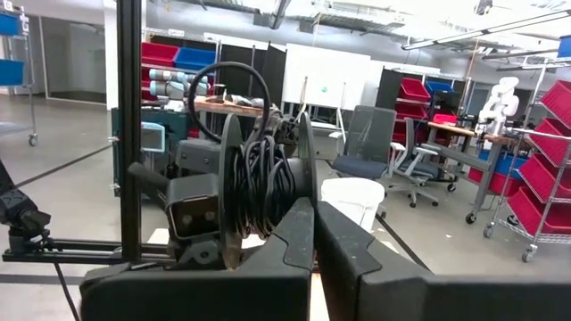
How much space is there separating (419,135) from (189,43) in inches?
139.49

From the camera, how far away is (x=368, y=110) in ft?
10.30

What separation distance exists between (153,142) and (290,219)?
2.47m

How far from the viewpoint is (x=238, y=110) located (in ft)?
7.83

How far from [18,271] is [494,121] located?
4089 mm

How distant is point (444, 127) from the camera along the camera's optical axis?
3571 mm

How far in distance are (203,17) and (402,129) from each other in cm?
393.4

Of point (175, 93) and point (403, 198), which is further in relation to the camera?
point (403, 198)

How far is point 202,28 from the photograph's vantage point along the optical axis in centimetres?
517.7

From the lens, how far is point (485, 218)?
10.804 feet

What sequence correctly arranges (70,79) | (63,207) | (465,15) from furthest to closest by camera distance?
(70,79)
(465,15)
(63,207)

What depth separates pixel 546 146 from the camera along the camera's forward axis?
2480mm

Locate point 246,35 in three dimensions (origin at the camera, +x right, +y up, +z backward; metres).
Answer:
(-0.739, 2.339, -5.294)

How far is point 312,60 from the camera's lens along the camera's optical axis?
475.4cm

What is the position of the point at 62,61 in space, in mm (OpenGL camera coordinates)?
(-4225, 1893, -5388)

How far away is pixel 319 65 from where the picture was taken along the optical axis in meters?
4.78

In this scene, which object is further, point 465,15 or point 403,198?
point 465,15

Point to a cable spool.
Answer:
(259,186)
